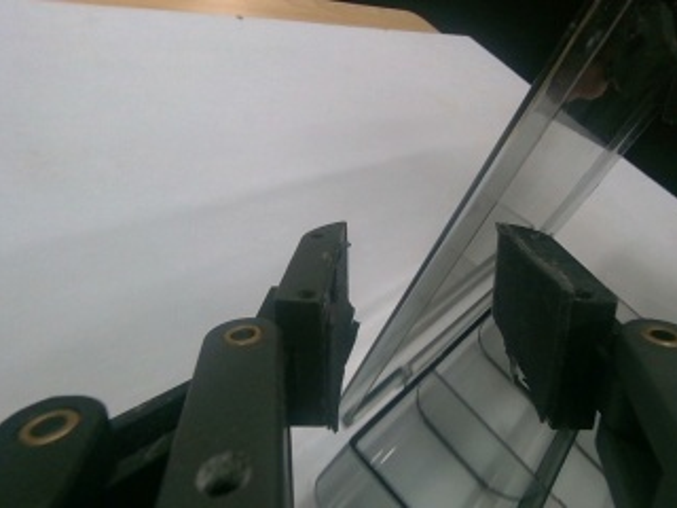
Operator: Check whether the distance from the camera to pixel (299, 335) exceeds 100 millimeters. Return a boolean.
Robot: false
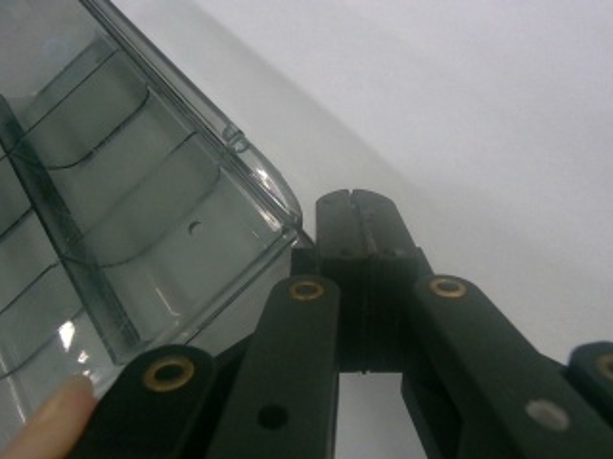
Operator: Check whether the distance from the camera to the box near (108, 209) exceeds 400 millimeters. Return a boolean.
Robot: false
